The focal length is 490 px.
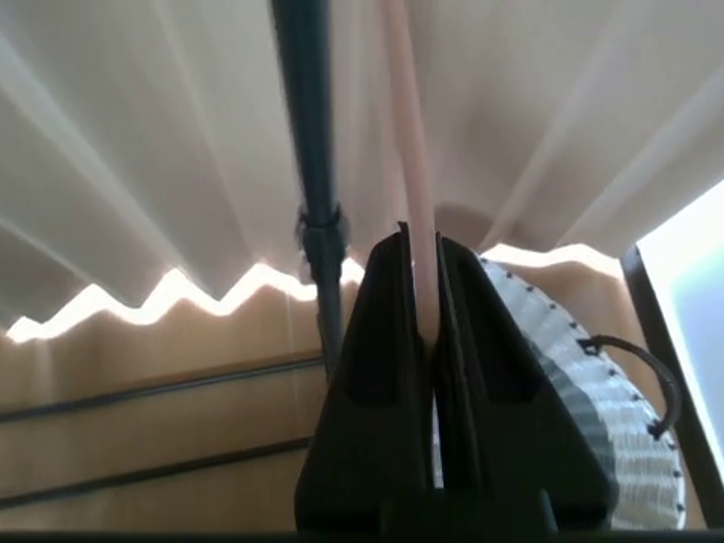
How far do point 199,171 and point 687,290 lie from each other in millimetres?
941

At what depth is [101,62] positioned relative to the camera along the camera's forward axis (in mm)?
534

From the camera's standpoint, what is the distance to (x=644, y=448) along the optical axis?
610 mm

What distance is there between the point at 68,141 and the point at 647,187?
0.957 m

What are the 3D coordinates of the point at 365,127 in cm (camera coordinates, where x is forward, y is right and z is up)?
(71.9, 0.6, 21.0)

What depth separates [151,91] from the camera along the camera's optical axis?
0.586 metres

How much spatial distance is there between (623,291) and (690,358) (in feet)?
0.673

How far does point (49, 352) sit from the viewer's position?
1024 mm

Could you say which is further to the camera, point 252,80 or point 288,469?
point 288,469

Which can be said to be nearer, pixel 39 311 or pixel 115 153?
pixel 115 153

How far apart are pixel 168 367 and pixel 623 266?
1.034 m

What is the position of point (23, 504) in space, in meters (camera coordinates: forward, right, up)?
(0.934, -0.629, -0.434)

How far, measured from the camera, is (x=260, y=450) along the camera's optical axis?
3.227 ft

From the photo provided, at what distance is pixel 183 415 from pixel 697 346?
1.044 m

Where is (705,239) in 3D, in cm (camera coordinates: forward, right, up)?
(89.1, 64.5, 6.1)

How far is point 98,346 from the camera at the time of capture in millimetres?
1036

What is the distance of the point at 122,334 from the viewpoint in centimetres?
104.7

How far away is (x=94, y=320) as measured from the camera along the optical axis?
1050 millimetres

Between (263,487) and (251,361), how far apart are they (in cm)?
25.1

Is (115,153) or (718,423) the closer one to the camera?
(115,153)

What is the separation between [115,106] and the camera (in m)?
0.599
